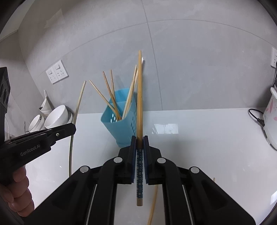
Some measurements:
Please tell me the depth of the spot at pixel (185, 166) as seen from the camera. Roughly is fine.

0.26 m

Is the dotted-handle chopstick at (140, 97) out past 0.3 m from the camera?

No

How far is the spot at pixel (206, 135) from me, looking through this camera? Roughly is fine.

0.31 m

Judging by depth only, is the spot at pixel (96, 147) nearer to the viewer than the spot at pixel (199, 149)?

No

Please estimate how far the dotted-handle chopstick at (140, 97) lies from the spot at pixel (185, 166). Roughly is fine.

0.24 m

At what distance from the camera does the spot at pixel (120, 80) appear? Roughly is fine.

0.38 m

